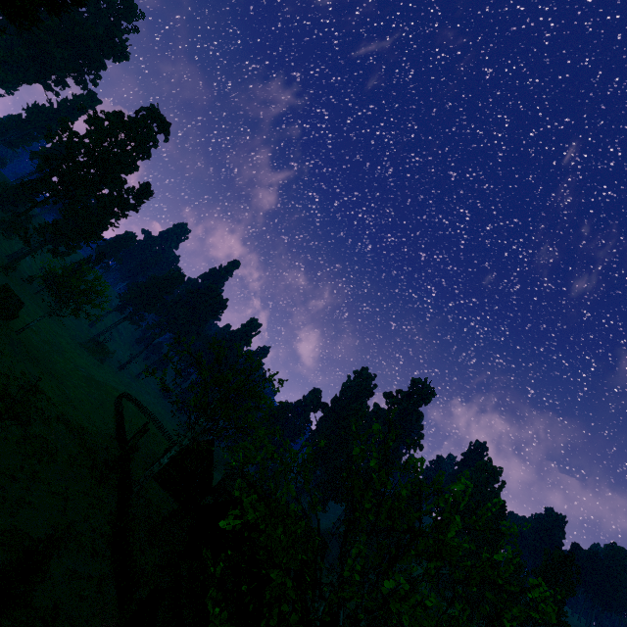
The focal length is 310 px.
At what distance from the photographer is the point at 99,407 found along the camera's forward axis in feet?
139

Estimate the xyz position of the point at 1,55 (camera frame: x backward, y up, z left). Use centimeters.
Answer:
(-7194, 5924, 7160)

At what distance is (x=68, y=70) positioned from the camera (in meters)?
77.2

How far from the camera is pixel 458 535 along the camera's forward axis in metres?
74.6

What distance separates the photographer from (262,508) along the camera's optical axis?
6.64 meters

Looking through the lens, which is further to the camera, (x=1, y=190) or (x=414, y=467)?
(x=1, y=190)

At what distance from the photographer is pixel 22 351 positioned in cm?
3256

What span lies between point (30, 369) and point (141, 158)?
55594mm

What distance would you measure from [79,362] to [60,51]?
265 ft

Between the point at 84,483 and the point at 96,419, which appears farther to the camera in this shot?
the point at 96,419

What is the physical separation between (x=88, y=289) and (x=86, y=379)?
20489 millimetres

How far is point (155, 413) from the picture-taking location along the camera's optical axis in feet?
254

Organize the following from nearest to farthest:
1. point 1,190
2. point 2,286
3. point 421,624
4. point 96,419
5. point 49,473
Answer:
point 421,624 < point 49,473 < point 2,286 < point 96,419 < point 1,190

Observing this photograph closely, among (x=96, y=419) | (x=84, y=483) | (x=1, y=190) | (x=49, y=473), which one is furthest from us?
(x=1, y=190)

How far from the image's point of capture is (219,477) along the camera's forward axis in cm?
7781

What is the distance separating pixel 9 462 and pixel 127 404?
3651cm

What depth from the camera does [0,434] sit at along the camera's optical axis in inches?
798

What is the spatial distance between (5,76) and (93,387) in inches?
3222

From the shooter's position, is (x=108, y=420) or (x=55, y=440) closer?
(x=55, y=440)

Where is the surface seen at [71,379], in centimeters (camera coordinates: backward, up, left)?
(-4225, -891, 3268)

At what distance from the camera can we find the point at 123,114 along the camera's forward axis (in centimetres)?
6309

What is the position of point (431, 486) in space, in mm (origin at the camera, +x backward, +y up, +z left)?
(-10648, -5873, -4010)

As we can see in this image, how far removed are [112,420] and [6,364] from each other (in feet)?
60.2
